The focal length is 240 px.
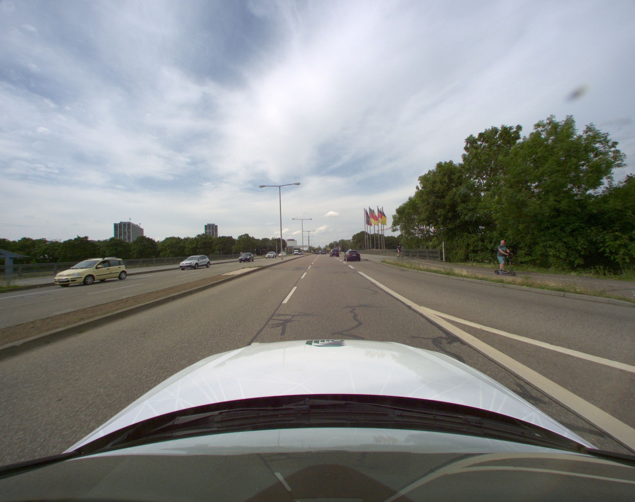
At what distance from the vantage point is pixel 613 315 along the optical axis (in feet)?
17.8

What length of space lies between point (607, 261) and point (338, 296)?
18284 mm

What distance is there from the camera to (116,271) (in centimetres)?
1575

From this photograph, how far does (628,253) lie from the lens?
433 inches

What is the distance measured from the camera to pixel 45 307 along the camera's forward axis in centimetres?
737

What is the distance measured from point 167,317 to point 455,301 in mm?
7592

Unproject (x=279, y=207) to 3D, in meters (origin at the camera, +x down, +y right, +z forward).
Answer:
(-5.69, -5.74, 32.38)

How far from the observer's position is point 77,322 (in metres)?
4.70

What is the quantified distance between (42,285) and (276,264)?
51.5 ft

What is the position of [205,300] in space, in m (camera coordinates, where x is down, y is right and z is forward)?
(1.56, -3.64, 7.44)

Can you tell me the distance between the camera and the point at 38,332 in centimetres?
423

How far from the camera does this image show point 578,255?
40.0ft

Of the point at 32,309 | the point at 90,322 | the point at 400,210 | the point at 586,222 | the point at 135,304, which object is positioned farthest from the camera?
the point at 400,210

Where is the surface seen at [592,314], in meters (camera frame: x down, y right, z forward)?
(1.49, 6.31, 5.53)

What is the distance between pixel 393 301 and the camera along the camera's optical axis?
6887mm

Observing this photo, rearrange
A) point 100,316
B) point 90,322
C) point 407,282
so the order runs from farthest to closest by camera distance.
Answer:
point 407,282 → point 100,316 → point 90,322

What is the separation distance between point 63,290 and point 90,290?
2.07 meters

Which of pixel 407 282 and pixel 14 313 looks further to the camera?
pixel 407 282

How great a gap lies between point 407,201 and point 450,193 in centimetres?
959

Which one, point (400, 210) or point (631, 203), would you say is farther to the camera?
point (400, 210)

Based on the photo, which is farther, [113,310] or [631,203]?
[631,203]

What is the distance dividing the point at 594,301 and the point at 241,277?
14.0 metres

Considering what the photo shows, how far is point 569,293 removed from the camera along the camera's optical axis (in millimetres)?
8054
